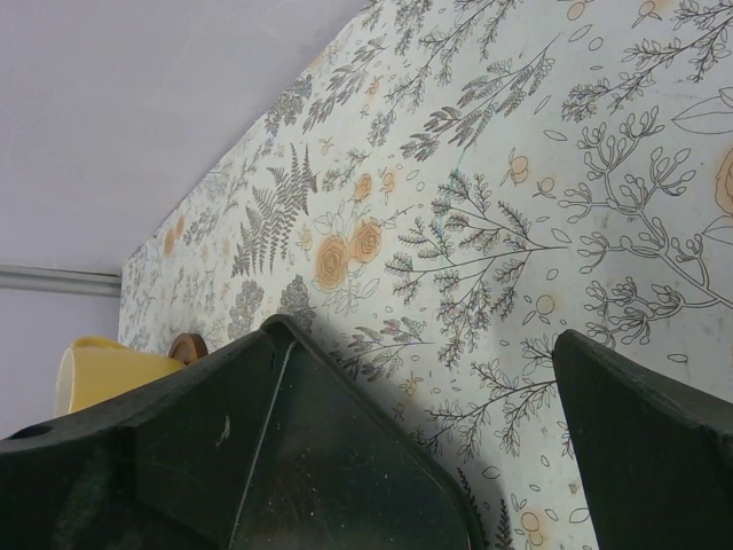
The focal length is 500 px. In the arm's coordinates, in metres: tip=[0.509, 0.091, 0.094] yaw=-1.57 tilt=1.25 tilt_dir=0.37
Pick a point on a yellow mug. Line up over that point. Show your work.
Yellow mug: pixel (105, 369)
Where the gripper would land: (568, 354)
Error right in the picture ≈ -0.411 m
Error up in the picture ≈ 0.001 m
Picture right, in the arm's axes = (cos(yaw), sin(yaw)) = (cos(-1.57), sin(-1.57)) = (0.001, -1.000)
Picture up, in the arm's axes = (-sin(yaw), cos(yaw)) = (1.000, 0.001)
Move = error right × picture right + error up × picture up = -0.411 × (0.001, -1.000) + 0.001 × (1.000, 0.001) = (0.001, 0.411) m
Goal = tip + move = (0.509, 0.091) + (0.001, 0.411) = (0.510, 0.502) m
Distance to move = √(0.001² + 0.411²) = 0.411 m
Lined up before moving (within 0.02 m)? 0.411 ≥ 0.02, so no
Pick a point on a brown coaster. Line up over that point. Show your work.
Brown coaster: pixel (194, 344)
Where the gripper would land: (568, 354)
Error right in the picture ≈ -0.408 m
Error up in the picture ≈ 0.028 m
Picture right, in the arm's axes = (cos(yaw), sin(yaw)) = (cos(-1.57), sin(-1.57)) = (0.001, -1.000)
Picture up, in the arm's axes = (-sin(yaw), cos(yaw)) = (1.000, 0.001)
Move = error right × picture right + error up × picture up = -0.408 × (0.001, -1.000) + 0.028 × (1.000, 0.001) = (0.028, 0.408) m
Goal = tip + move = (0.509, 0.091) + (0.028, 0.408) = (0.537, 0.499) m
Distance to move = √(0.028² + 0.408²) = 0.409 m
Lined up before moving (within 0.02 m)? 0.409 ≥ 0.02, so no
